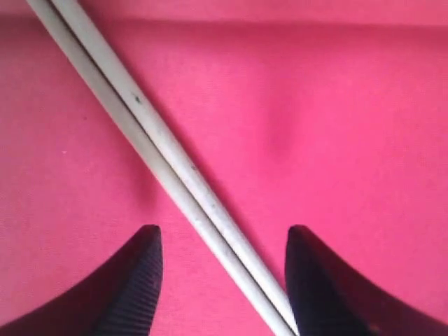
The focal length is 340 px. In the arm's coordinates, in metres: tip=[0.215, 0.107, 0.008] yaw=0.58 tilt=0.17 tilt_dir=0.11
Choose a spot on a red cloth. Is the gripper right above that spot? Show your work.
Red cloth: pixel (337, 125)
Spot straight below the gripper: (219, 223)
Gap right in the image ≈ 0.044 m
Gap up in the image ≈ 0.037 m
Image right, in the arm's axes = (cos(yaw), sin(yaw)) = (cos(0.58), sin(0.58)) = (0.836, 0.548)
Image up, in the arm's axes = (-sin(yaw), cos(yaw)) = (-0.548, 0.836)
Move = gap right × image right + gap up × image up = 0.044 × (0.836, 0.548) + 0.037 × (-0.548, 0.836) = (0.017, 0.055) m
New position = tip + move = (0.215, 0.107) + (0.017, 0.055) = (0.232, 0.162) m
Distance to move = √(0.017² + 0.055²) = 0.058 m
Lined up (within 0.02 m)? 0.058 ≥ 0.02, so no
